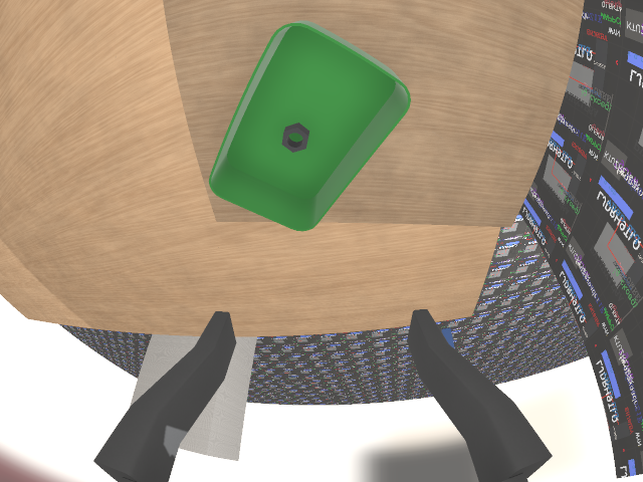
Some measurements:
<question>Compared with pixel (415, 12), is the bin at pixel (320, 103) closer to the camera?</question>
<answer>nope</answer>
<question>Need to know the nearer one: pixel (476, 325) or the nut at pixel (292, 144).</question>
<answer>The nut at pixel (292, 144) is in front.</answer>
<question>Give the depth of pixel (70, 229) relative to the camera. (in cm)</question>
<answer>Close to 41.3 cm.</answer>
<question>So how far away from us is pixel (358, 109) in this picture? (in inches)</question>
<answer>It's roughly 10.6 in from the lens.</answer>
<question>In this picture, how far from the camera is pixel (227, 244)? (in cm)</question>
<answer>Depth: 42.1 cm.</answer>
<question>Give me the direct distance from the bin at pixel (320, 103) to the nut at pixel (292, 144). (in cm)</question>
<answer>I'd say 5.2 cm.</answer>
